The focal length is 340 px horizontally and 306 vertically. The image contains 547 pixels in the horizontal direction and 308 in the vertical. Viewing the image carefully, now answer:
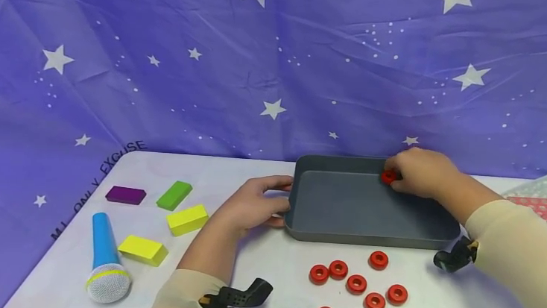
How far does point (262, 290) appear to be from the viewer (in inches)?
16.33

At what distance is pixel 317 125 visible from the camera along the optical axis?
0.60 metres

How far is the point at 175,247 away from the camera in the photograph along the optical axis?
548mm

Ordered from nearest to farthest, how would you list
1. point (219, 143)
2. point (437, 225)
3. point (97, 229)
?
1. point (437, 225)
2. point (97, 229)
3. point (219, 143)

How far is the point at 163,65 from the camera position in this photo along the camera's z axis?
0.57 metres

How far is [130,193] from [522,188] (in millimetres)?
699

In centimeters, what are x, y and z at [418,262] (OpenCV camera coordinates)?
(22.0, 18.2, 48.4)

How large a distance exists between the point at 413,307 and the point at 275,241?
229 mm

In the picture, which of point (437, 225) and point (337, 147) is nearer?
point (437, 225)

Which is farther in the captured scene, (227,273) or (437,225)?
(437,225)

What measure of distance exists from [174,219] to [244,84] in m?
0.26

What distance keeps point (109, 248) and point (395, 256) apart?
1.436 ft

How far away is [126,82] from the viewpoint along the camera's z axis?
24.81 inches

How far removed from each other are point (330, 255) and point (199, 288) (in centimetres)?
19.9

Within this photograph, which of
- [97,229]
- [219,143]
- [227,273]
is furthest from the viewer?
[219,143]

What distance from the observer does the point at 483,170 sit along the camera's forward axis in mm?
595

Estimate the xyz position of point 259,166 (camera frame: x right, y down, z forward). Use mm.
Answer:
(-25, 28, 674)

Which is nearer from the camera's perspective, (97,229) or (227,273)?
(227,273)

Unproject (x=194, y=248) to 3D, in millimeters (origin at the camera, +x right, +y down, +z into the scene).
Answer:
(-99, 133, 442)

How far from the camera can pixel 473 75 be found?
453mm

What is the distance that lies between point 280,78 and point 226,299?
0.36 metres

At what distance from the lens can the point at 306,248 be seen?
0.52 m

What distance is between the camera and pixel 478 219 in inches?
14.78
